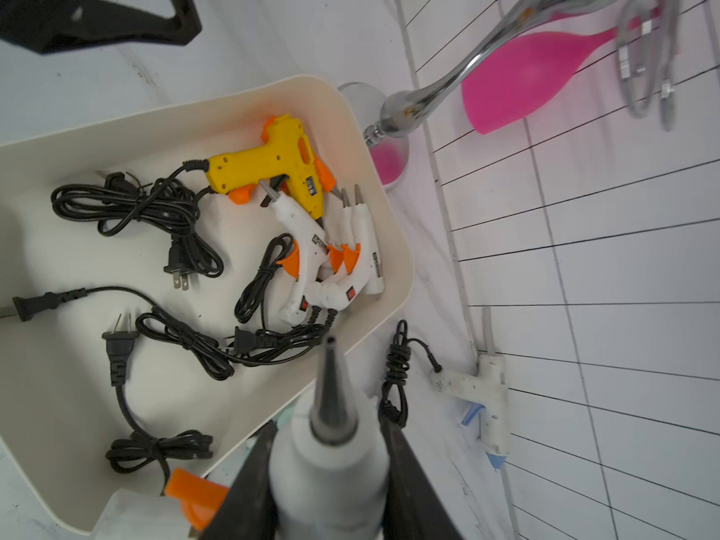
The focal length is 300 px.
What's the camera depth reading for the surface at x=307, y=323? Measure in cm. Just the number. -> 33.5
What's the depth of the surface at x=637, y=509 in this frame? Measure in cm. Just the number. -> 42.8
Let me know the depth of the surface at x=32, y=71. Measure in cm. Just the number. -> 24.0
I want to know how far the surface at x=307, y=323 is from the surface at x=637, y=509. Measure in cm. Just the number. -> 48.9
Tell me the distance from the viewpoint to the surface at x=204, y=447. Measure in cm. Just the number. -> 25.0
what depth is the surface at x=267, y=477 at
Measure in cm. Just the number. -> 6.9
